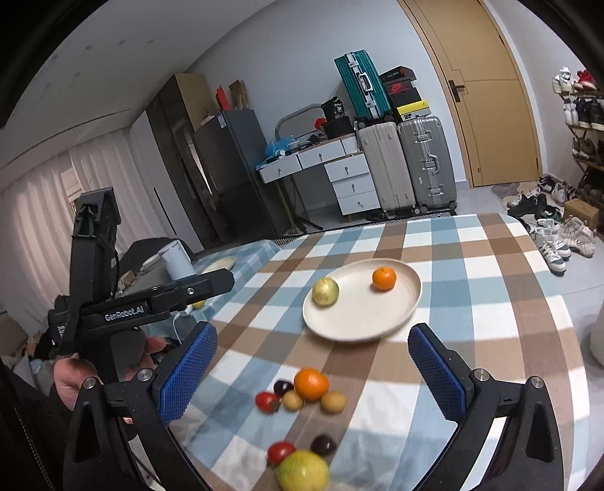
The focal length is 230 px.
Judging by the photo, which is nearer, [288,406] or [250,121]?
[288,406]

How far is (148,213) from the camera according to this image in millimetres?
2931

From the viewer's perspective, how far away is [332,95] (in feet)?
6.230

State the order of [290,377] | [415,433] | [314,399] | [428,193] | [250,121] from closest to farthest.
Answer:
1. [415,433]
2. [314,399]
3. [290,377]
4. [428,193]
5. [250,121]

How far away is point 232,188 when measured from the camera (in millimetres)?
2314

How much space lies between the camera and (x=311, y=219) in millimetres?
2668

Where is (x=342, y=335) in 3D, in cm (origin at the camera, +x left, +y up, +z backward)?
(-4.6, -11.2, -33.6)

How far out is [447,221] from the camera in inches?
20.54

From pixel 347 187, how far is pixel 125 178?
3.339m

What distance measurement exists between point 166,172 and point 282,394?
11.072 feet

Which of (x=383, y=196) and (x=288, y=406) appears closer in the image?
(x=288, y=406)

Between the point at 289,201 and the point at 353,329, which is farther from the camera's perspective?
the point at 289,201

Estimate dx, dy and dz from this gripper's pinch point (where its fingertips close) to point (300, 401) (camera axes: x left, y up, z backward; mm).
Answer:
(16, -136, -119)

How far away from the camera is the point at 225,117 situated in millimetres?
1853

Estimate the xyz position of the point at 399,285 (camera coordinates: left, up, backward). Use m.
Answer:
(-0.153, -0.043, -0.385)

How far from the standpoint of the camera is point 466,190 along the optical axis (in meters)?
1.993

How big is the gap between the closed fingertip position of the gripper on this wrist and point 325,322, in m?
0.253

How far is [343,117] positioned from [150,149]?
280.0cm

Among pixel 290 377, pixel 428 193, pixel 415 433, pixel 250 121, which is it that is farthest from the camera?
pixel 250 121

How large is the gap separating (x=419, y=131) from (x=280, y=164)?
1.253m

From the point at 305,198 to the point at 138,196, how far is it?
104.52 inches

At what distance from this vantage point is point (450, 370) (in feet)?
0.214

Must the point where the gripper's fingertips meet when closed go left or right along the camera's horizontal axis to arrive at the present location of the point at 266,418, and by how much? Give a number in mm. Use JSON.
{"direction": "left", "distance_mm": 62}

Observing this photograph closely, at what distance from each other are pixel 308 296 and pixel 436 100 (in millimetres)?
2403

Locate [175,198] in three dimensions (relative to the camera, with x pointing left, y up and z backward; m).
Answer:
(1.950, 0.888, -2.791)

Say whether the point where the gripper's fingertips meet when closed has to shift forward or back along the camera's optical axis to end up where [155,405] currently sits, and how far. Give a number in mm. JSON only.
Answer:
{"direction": "back", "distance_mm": 79}

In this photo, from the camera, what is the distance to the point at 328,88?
1.874 m
